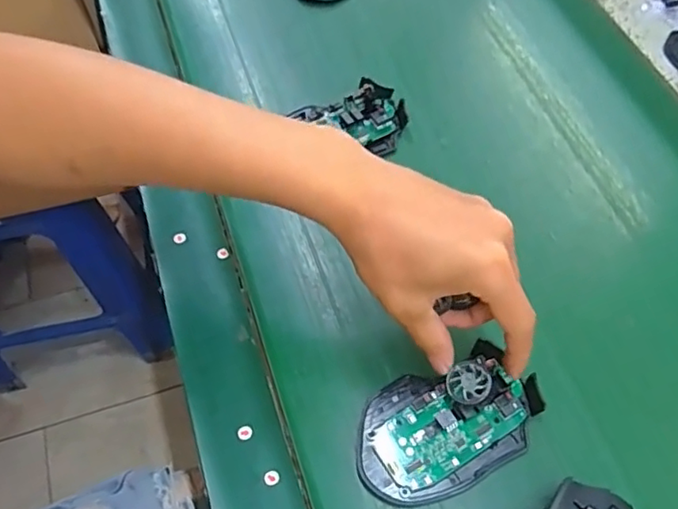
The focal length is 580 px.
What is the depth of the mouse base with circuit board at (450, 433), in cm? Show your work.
Edges: (357, 471), (537, 381)
Physical size ≈ 11.8 cm
Apparent size = sqrt((537 - 357)^2 + (471 - 381)^2) = 201 px
Depth = focal length * physical size / apparent size = 580 * 11.8 / 201 = 34.0 cm
